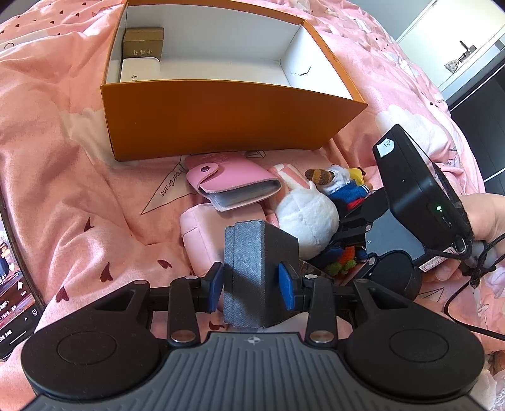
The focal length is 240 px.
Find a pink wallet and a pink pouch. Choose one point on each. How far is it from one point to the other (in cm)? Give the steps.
Pink wallet: at (227, 179), depth ≈ 23.0 cm
Pink pouch: at (202, 226), depth ≈ 20.2 cm
Offset across the image ≈ 4.8 cm
Depth offset = 23.0 - 20.2 = 2.8 cm
Total distance = √(offset across the image² + depth offset²) = √(4.8² + 2.8²) = 5.6 cm
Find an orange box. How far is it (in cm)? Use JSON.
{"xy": [253, 54], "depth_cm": 36.4}
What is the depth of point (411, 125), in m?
0.315
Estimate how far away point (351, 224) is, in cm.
23.5
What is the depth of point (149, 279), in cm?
14.5
